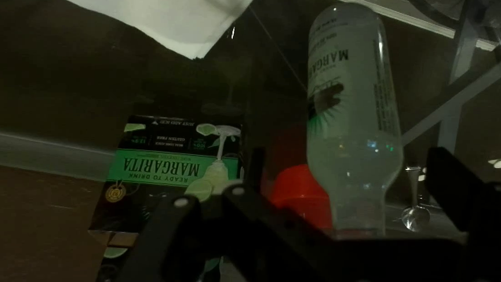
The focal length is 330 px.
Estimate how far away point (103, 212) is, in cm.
26.8
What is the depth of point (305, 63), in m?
0.268
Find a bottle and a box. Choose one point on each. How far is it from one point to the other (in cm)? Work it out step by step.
Bottle: at (354, 104), depth ≈ 15.5 cm
Box: at (163, 170), depth ≈ 28.9 cm
Gap across the image ≈ 14.7 cm
Depth gap = 28.9 - 15.5 = 13.4 cm
Total distance = √(gap across the image² + depth gap²) = √(14.7² + 13.4²) = 19.9 cm
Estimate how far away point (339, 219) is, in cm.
14.6
